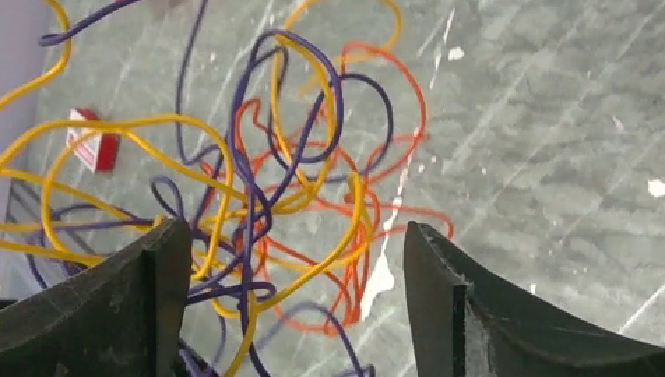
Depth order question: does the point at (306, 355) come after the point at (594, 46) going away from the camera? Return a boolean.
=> True
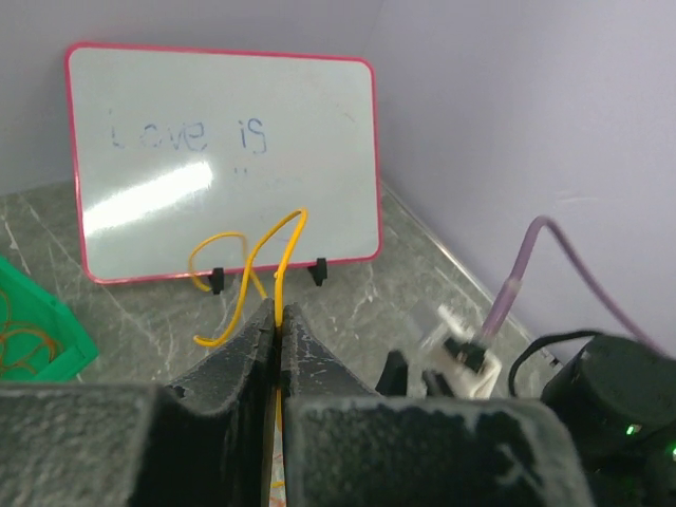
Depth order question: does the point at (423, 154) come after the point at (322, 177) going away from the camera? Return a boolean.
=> True
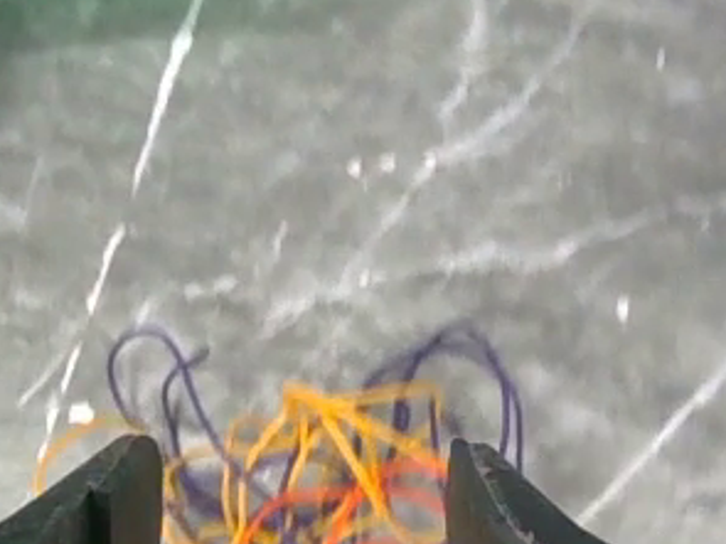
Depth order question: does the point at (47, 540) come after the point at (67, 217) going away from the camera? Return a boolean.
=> False
